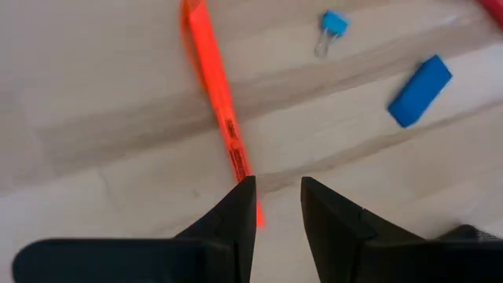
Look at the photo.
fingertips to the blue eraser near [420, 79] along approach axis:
8 cm
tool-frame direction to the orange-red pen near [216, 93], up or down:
up
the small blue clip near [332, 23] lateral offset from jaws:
4 cm right
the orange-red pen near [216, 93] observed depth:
13 cm
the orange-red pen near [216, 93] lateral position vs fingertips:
3 cm left
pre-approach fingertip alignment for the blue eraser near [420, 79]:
10 cm right and 4 cm up
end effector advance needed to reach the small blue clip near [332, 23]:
7 cm
